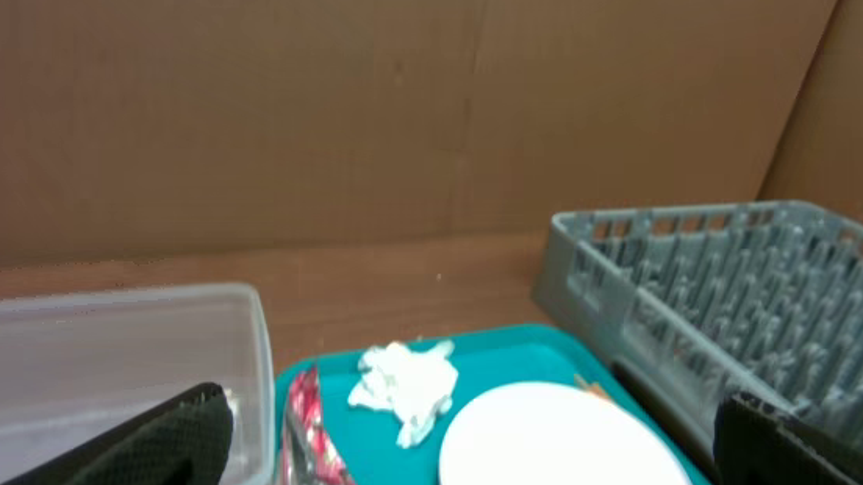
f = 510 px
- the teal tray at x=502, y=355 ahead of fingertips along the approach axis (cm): 33.4
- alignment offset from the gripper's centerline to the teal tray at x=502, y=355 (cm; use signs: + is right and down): (+2.7, +26.6)
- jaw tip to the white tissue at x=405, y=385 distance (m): 0.345
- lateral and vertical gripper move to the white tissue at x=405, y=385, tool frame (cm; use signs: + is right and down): (-5.8, +22.9)
